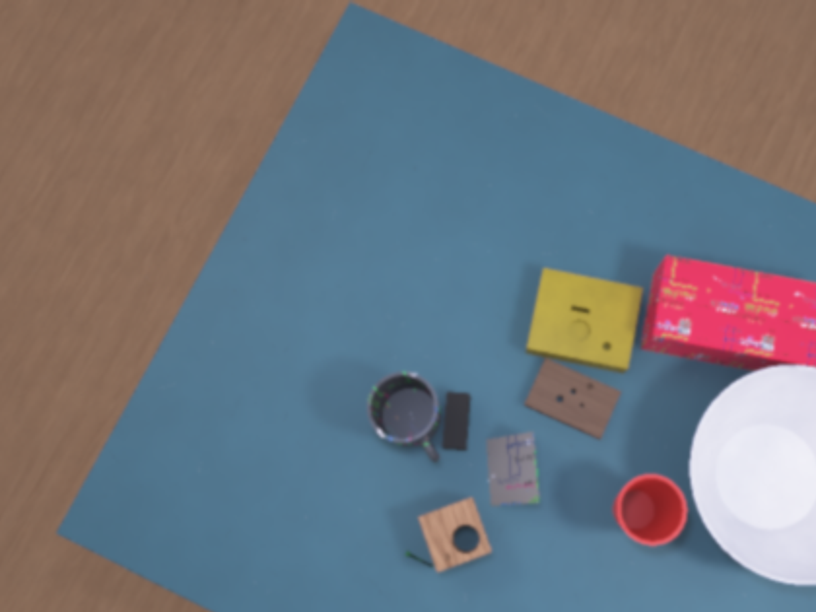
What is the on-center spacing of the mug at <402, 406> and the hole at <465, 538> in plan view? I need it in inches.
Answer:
Around 6.1 in
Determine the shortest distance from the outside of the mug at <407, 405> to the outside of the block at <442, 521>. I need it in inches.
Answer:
Around 2.0 in
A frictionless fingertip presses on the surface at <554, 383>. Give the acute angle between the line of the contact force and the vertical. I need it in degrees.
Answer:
Around 0°
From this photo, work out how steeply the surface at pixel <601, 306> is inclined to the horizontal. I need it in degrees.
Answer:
Around 0°
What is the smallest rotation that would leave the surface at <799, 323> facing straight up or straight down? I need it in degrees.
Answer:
Around 0°
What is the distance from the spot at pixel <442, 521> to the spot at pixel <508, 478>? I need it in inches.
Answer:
Around 3.6 in
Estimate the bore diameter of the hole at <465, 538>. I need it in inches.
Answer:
Around 1.2 in
